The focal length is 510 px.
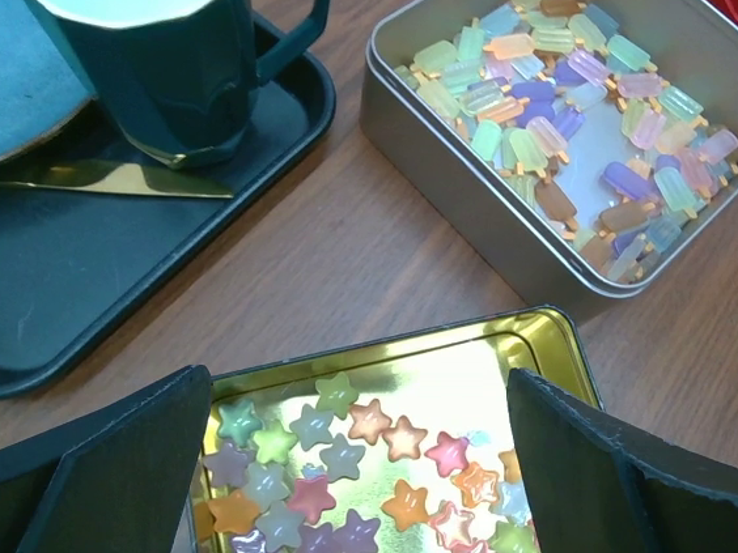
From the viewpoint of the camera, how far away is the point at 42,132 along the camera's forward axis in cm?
25.7

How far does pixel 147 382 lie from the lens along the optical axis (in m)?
0.24

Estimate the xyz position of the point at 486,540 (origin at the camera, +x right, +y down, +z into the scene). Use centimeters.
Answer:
(5.3, 12.1, 22.5)

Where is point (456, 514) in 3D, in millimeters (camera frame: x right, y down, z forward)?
(40, 110, 229)

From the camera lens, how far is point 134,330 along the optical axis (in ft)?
0.83

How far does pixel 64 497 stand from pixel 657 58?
0.38 m

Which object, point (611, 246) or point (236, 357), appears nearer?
point (236, 357)

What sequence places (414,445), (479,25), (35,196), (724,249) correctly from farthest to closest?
(479,25) > (724,249) > (35,196) > (414,445)

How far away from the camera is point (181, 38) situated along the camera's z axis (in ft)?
0.63

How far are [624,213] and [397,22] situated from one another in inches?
6.47

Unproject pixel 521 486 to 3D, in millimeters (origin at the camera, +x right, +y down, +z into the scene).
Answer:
(72, 100, 235)

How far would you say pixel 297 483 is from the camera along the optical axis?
0.23 m

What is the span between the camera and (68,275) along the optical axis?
25.9 centimetres

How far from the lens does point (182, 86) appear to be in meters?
0.21

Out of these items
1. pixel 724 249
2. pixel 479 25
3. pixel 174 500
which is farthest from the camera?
pixel 479 25

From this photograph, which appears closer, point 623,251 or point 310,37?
point 310,37

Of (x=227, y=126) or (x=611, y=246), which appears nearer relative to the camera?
(x=227, y=126)

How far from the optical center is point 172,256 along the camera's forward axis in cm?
24.3

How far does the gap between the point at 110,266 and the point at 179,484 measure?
0.559 ft

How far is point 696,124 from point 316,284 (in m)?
0.26

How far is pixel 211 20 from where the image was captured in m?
0.19

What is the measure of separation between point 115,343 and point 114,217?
0.222 ft

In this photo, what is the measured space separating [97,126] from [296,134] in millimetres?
109
